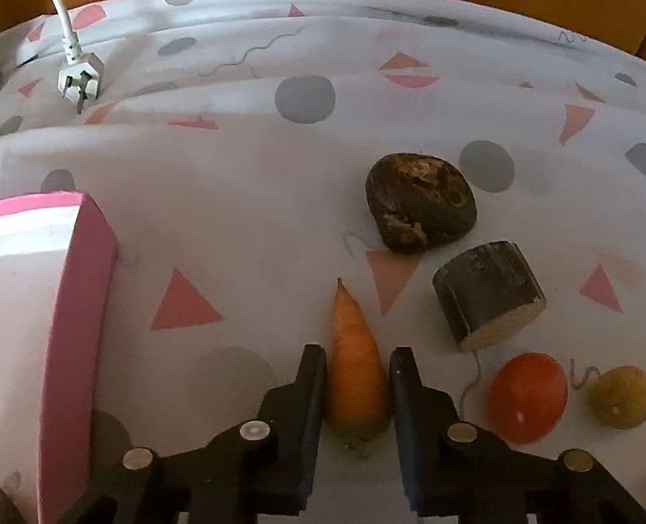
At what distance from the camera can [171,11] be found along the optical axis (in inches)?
9.50

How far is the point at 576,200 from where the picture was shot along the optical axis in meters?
0.17

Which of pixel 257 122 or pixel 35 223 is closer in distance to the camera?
pixel 35 223

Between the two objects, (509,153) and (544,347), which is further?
(509,153)

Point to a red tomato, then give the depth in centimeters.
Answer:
(528, 405), 10.0 centimeters

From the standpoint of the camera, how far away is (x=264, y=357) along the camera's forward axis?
4.92 inches

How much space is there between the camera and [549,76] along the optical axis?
234 millimetres

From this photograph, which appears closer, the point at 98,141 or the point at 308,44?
the point at 98,141

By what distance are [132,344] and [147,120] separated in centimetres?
11.5

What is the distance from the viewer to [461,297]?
0.12 meters

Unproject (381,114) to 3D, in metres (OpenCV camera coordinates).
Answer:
(0.029, -0.075, 0.184)

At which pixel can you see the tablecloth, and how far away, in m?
[246, 221], 0.153 m

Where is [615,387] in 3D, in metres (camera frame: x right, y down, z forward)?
(0.106, 0.047, 0.105)

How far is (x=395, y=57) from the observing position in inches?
9.02

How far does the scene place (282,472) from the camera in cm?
7.0

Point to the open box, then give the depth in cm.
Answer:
(74, 359), 10.1 cm

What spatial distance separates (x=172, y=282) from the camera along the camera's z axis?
0.448 feet

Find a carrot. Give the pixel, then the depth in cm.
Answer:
(356, 371), 10.8 cm

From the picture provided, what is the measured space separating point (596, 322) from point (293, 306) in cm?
13.1

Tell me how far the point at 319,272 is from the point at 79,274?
3.44 inches

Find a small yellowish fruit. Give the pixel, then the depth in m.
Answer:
(620, 396), 0.103 m

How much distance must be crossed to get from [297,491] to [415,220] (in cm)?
10.4
